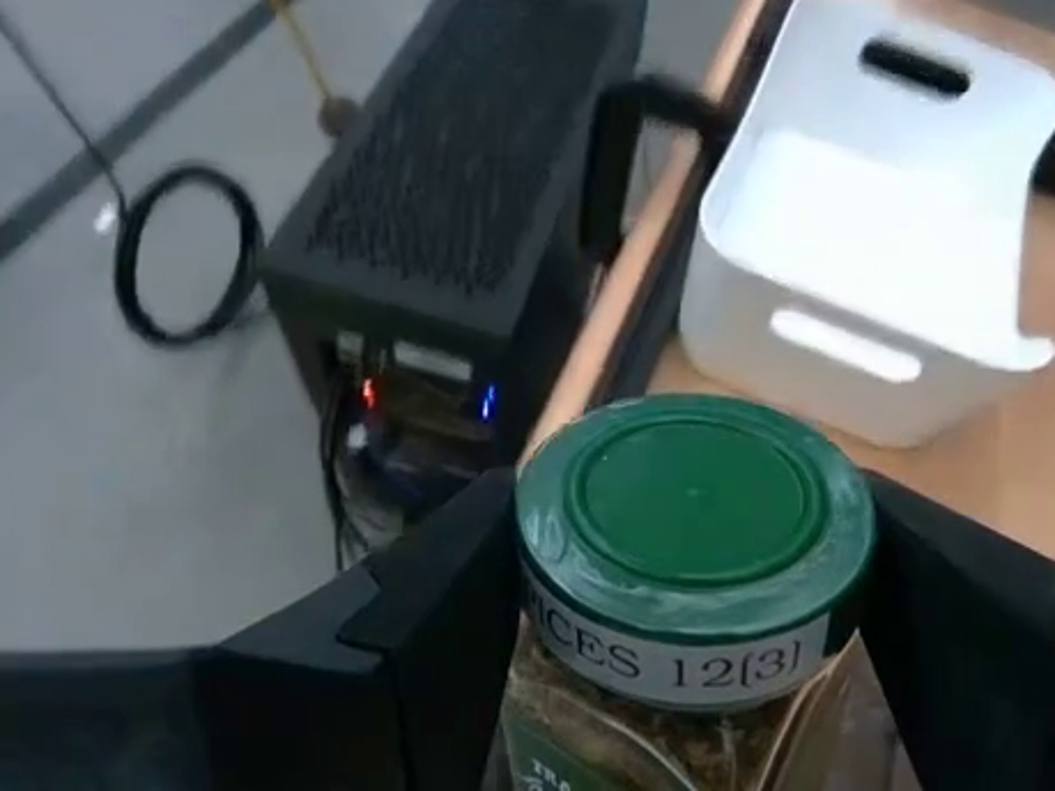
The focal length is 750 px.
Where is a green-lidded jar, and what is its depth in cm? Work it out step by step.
Location: (695, 504)
Edge pixels: (525, 554), (869, 554)
Apparent size = 869 - 525 = 344 px
Physical size ≈ 3.7 cm
Distance from the camera = focal length × physical size / apparent size = 750 × 3.7 / 344 = 8.1 cm
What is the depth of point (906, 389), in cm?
27.6
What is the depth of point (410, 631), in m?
0.062
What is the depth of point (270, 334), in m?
1.250
